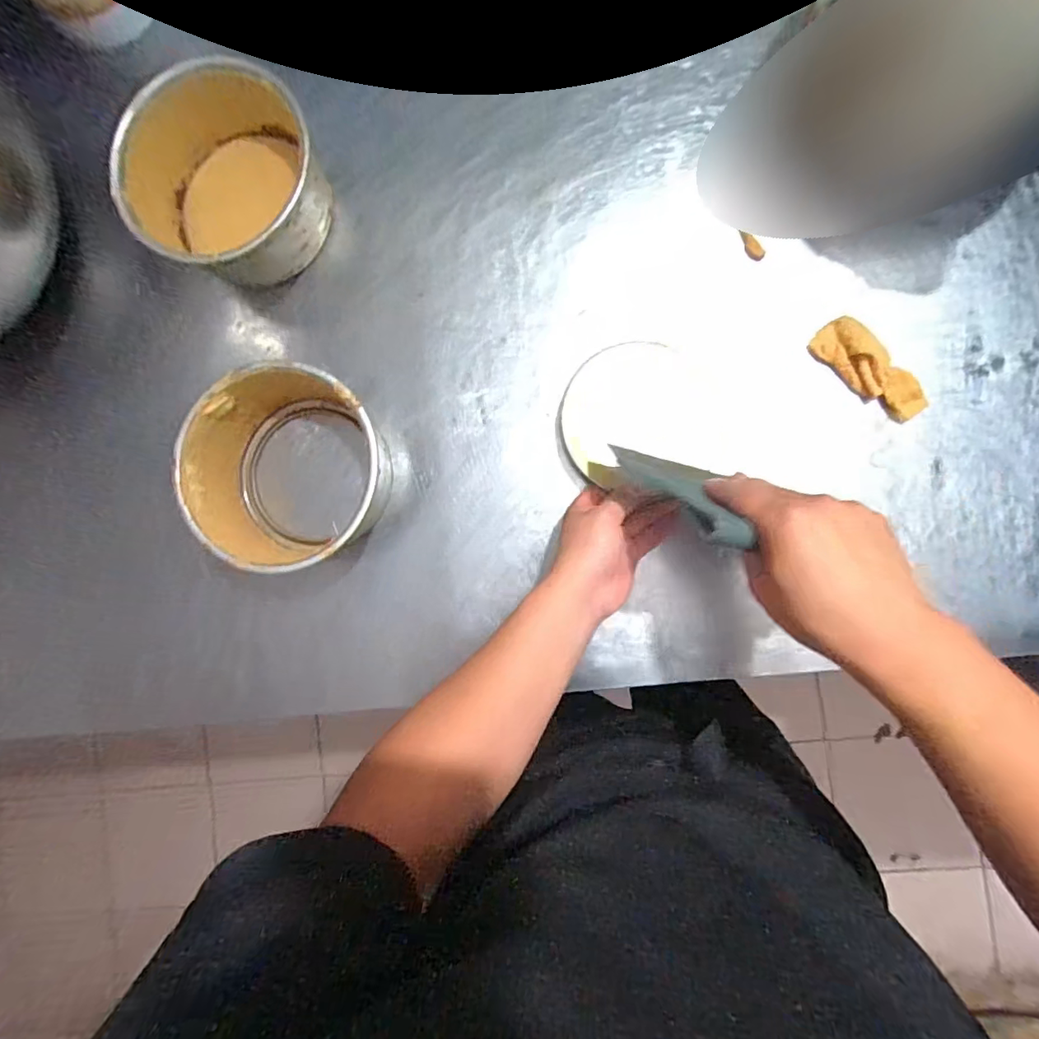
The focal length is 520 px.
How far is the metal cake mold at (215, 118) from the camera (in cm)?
44.9
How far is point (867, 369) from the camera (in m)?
0.42
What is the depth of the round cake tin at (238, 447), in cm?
43.2
